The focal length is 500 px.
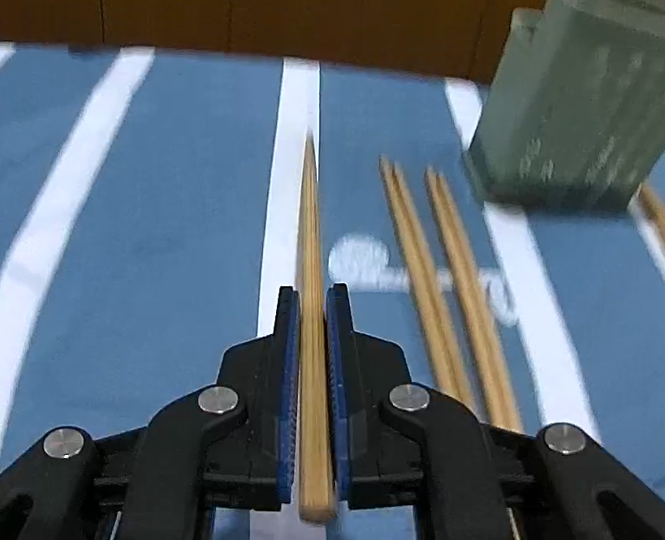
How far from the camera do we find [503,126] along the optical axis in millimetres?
277

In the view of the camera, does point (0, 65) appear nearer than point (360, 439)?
No

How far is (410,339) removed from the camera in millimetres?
237

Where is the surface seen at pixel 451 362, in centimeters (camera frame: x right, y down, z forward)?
(5.5, 4.4, 22.7)

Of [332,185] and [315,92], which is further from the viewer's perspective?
[315,92]

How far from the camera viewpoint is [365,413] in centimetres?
8.2

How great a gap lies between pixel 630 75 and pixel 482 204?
0.403ft

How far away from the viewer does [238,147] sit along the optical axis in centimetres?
30.1

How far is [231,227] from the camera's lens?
0.858 feet

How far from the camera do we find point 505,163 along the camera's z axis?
282mm

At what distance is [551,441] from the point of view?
7.0 centimetres

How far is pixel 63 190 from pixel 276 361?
22.2 cm

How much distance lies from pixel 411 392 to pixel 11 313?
20.2cm

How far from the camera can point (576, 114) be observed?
0.25 meters

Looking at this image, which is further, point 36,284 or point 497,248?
point 497,248

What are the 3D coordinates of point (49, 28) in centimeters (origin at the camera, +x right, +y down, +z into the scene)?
(-85.3, -68.5, 119.3)

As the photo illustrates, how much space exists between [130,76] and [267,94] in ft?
0.35
